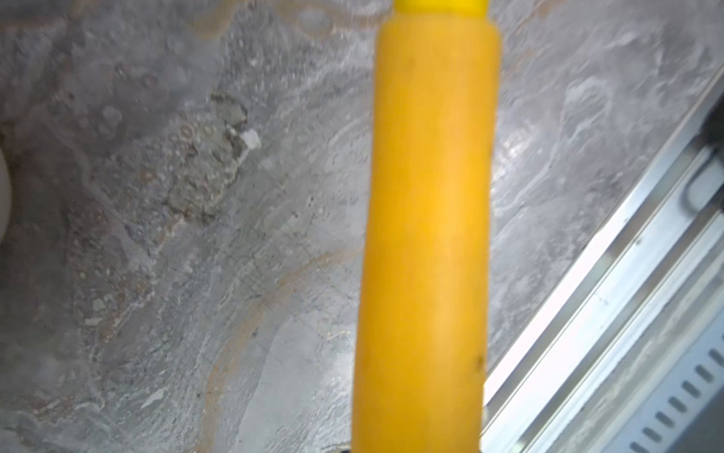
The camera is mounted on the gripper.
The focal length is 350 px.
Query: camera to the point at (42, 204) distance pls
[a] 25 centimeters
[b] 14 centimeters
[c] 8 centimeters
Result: [b]
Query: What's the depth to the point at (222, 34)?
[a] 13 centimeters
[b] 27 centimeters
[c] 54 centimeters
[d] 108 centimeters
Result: [a]
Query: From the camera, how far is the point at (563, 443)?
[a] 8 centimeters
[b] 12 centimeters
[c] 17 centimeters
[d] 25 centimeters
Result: [c]
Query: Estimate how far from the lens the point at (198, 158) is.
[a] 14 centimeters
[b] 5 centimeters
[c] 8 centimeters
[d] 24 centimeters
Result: [a]
